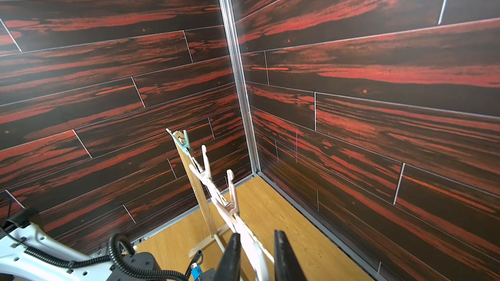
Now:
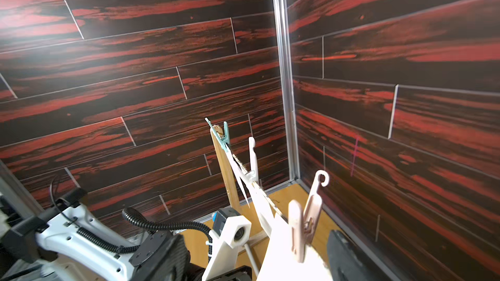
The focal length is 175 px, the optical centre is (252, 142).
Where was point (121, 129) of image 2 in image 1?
[73, 142]
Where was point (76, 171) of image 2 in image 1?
[22, 192]
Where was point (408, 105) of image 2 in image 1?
[322, 106]
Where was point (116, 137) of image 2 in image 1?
[69, 151]
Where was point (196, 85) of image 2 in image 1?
[153, 93]
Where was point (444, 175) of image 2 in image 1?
[347, 153]
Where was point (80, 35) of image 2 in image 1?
[17, 47]
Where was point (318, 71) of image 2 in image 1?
[264, 78]
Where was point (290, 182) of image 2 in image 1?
[252, 175]
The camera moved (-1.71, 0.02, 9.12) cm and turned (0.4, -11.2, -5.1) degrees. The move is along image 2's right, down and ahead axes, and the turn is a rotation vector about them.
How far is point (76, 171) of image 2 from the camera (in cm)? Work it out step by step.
Same point in image 1: (22, 192)
Lens distortion: small
With the camera's turn undone = (22, 192) rotated by (-0.4, 11.2, 5.1) degrees = (94, 168)
Disparity in x = 94 - 76 = 18 px
Pixels from centre = 94 - 252 = -158 px
Depth = (focal length × move right - pixels from centre × move ahead) / disparity = (175 × (-1.71) - (-158) × 9.12) / 18 = (-299.25 - (-1440.96)) / 18 = 1141.71 / 18 = 63.4 cm
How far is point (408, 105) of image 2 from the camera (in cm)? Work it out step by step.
Same point in image 1: (322, 106)
Lens distortion: small
With the camera's turn undone = (322, 106) rotated by (-0.4, 11.2, 5.1) degrees = (369, 112)
Disparity in x = 369 - 408 = -39 px
Pixels from centre = 369 - 252 = 117 px
Depth = (focal length × move right - pixels from centre × move ahead) / disparity = (175 × (-1.71) - 117 × 9.12) / (-39) = (-299.25 - 1067.04) / (-39) = -1366.29 / (-39) = 35.0 cm
